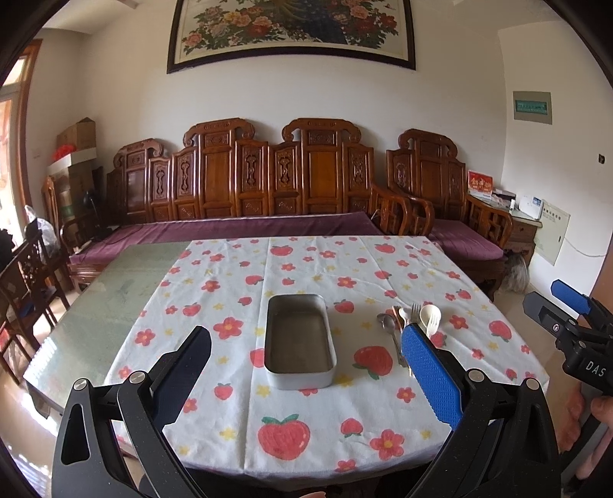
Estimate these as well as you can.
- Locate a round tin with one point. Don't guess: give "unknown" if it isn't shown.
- unknown
- Find the empty rectangular metal tin and give the pixel. Don't guess: give "unknown" if it isn't shown.
- (299,340)
- What's the distance from my viewpoint to pixel (451,166)? No need to be exact.
- About 5 feet
